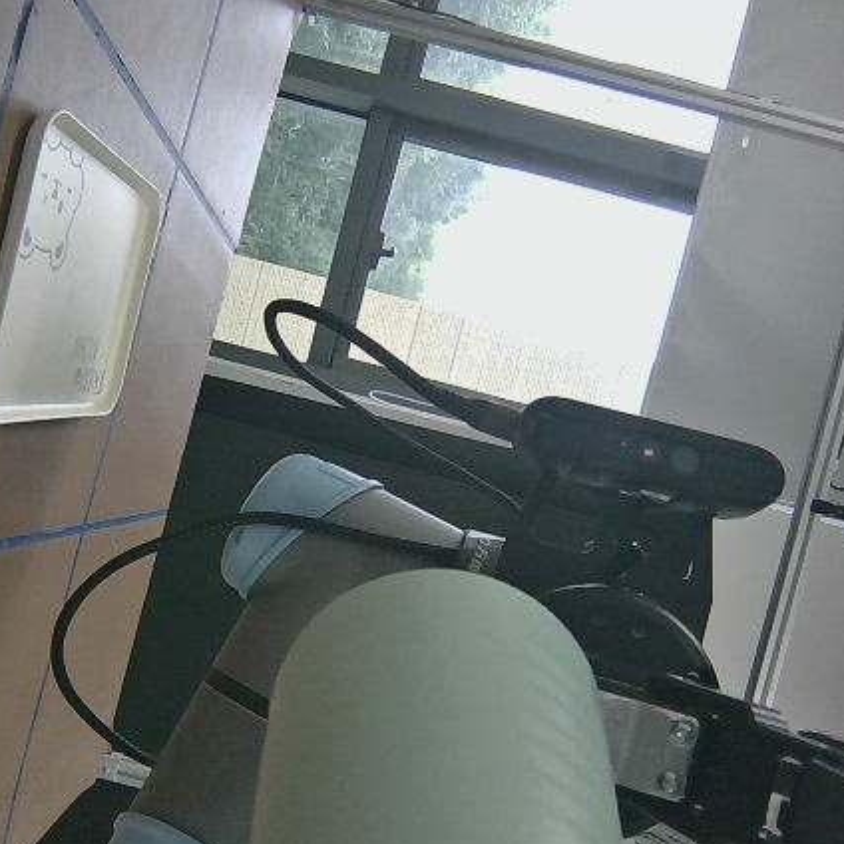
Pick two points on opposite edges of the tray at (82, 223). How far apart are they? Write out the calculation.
Physical span ≈ 22.2 cm
Edges: (38, 418), (102, 141)
Apparent span = √((102 − 38)² + (418 − 141)²) = 284 px
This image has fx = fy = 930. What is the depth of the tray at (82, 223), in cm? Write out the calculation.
Depth = focal length × physical span ÷ apparent span = 930 × 22.2 ÷ 284 = 72.7 cm
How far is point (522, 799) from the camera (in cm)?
12.6
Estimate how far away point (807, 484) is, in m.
1.342
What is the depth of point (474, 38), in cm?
132.1
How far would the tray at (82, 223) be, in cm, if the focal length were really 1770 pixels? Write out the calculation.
Depth = focal length × physical span ÷ apparent span = 1770 × 22.2 ÷ 284 = 138.4 cm
